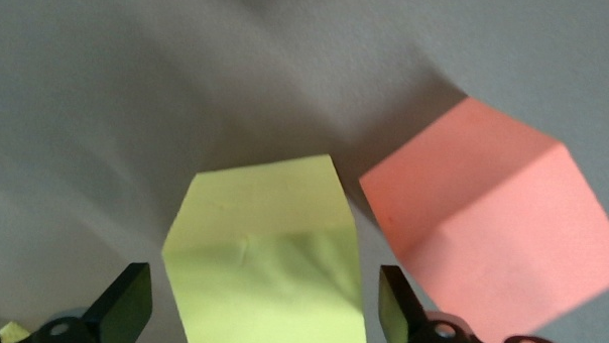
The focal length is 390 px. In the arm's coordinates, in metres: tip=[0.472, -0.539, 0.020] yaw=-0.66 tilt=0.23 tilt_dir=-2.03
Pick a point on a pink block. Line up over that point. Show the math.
Pink block: pixel (489, 213)
Spot straight below the gripper: (265, 287)
Gap right in the picture ≈ 0.072 m
Gap up in the picture ≈ 0.051 m
Picture right, in the arm's axes = (cos(yaw), sin(yaw)) = (cos(-0.66), sin(-0.66)) = (0.790, -0.613)
Picture up, in the arm's axes = (-sin(yaw), cos(yaw)) = (0.613, 0.790)
Move = gap right × picture right + gap up × picture up = 0.072 × (0.790, -0.613) + 0.051 × (0.613, 0.790) = (0.088, -0.004) m
Goal = tip + move = (0.472, -0.539) + (0.088, -0.004) = (0.560, -0.543) m
Length of the move = √(0.088² + (-0.004)²) = 0.088 m
Lined up to begin with (within 0.02 m)? 0.088 ≥ 0.02, so no
